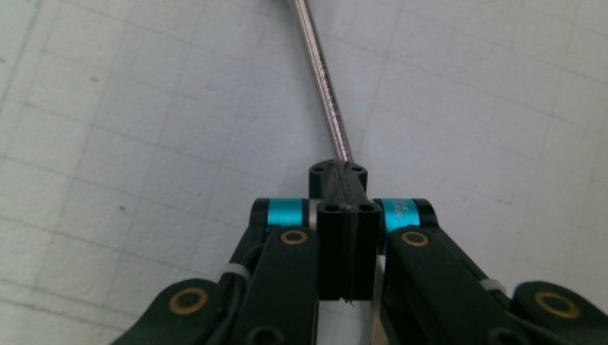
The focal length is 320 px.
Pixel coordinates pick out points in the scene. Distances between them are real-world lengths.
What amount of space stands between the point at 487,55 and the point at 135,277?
15.9 cm

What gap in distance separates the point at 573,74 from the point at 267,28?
12.6cm

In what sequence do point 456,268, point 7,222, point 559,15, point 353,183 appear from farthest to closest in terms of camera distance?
point 559,15 → point 7,222 → point 353,183 → point 456,268

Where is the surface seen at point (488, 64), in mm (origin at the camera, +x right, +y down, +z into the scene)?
(74, -43, 125)

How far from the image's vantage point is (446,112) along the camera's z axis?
12.3 centimetres

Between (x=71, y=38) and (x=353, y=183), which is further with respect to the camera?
(x=71, y=38)

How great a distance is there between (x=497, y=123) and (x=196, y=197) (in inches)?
4.74

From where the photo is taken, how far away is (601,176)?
12.8cm

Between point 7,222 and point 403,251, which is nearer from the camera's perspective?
point 403,251

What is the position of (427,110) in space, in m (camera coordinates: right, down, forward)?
(0.048, -0.024, 0.122)

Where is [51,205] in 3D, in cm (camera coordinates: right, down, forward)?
(-8.9, 1.1, 10.9)

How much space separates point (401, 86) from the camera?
0.122 metres

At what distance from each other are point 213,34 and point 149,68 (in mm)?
26

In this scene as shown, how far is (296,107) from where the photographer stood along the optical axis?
0.118 meters

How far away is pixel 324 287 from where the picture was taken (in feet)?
0.260

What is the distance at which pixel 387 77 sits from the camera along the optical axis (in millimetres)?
121

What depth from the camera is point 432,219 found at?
0.079 metres

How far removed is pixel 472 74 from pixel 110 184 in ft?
0.471

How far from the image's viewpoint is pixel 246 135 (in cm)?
11.6

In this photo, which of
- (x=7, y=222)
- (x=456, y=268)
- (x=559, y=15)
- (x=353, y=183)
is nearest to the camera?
(x=456, y=268)

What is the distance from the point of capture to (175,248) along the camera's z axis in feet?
0.370

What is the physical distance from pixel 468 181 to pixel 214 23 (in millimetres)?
114
